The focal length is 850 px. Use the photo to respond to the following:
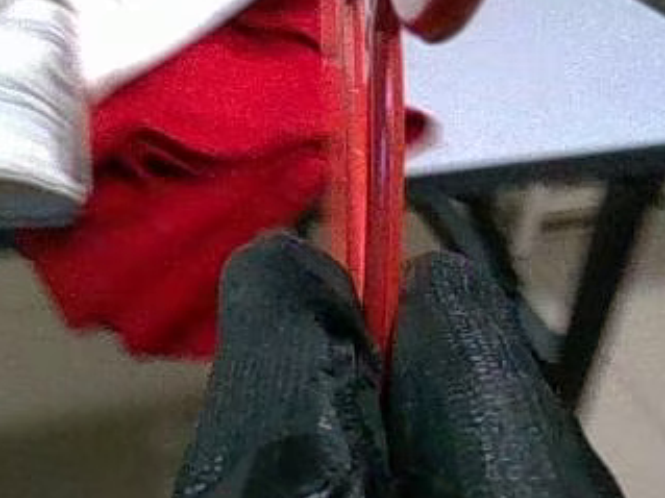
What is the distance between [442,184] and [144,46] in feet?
0.502

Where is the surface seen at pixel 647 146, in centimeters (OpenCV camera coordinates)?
(14.9, -4.9, 40.4)

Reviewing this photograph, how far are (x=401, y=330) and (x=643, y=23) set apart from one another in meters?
0.501

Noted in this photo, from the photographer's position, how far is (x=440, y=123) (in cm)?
39.8

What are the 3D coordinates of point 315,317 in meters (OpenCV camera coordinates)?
(-0.002, 0.006, 0.073)

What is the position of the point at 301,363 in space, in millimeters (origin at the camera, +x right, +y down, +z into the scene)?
(-3, 9, 67)

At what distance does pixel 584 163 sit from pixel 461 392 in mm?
350

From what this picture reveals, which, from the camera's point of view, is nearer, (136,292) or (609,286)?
(136,292)

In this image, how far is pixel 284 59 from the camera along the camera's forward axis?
40.9cm

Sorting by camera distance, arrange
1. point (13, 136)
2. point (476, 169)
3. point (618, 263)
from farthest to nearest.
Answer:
point (618, 263) → point (476, 169) → point (13, 136)

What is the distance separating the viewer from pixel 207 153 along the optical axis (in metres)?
0.329

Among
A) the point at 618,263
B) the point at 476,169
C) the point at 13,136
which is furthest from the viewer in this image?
the point at 618,263

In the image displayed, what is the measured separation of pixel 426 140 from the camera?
0.383 meters

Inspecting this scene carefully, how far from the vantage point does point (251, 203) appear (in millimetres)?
331

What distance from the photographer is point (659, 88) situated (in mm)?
449

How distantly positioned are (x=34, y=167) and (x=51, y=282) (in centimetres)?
5.7

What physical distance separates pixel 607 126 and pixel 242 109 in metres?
0.180

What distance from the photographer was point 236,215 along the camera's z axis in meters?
0.329

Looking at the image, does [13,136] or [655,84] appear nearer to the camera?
[13,136]

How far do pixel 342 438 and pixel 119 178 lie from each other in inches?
10.85

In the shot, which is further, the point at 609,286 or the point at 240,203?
the point at 609,286

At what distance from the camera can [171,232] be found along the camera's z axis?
321 millimetres

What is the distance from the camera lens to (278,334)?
7.0cm
